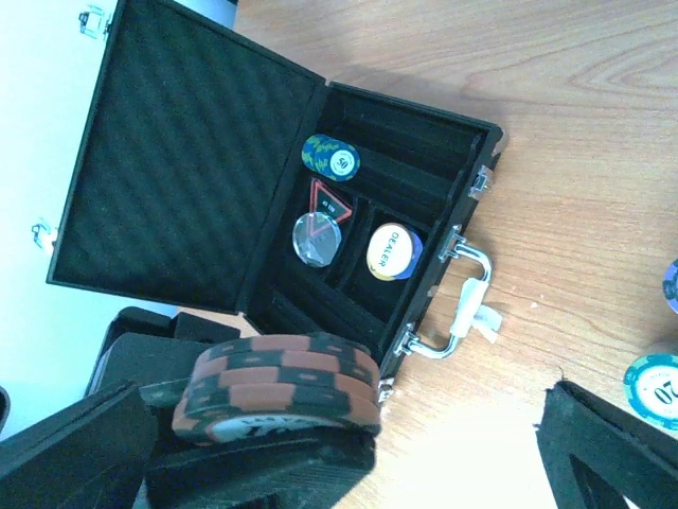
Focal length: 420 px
Ignoring left-right and up-down, how far ahead of the fingers along the gripper's axis is the open black case @ (212, 159)? Give it in centimetres.
36.9 cm
Ignoring left-right and up-down, how far ahead of the fingers along the gripper's axis is the dealer disc @ (394, 251)? Give it in centimetres.
27.7 cm
Ignoring left-right and up-down, how far ahead of the fingers along the gripper's axis is the triangular token @ (323, 202)? Give it in centimetres.
37.0 cm
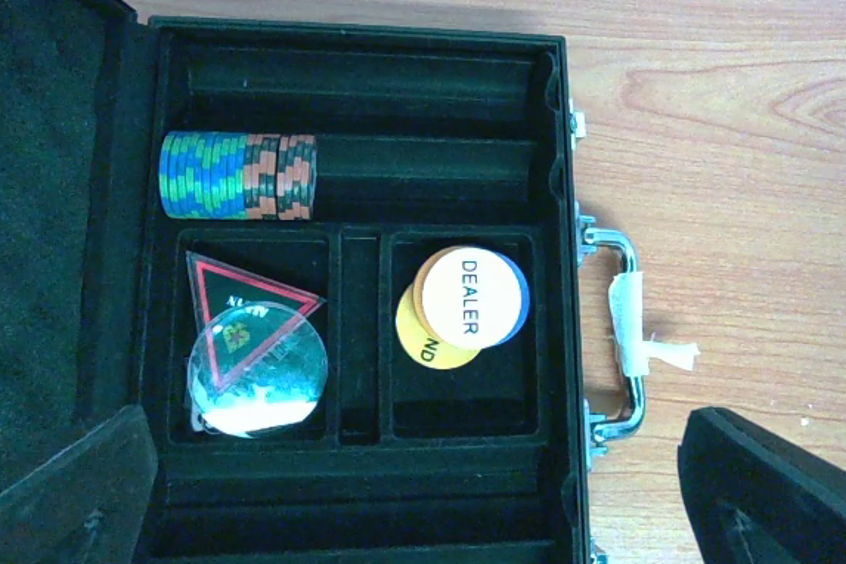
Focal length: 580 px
Ignoring left-right and up-down, how far ahead of the fingers along the gripper's axis is the silver handle? Give it in centimetres.
17.5 cm
Ignoring left-right and up-down, how far ahead of the fingers along the gripper's axis is the yellow disc @ (421, 338)? Give it in centimetres.
16.0 cm
Ignoring left-right and up-down, how far ahead of the fingers along the gripper's axis is the white DEALER disc @ (470, 294)? Give it in centimetres.
16.3 cm
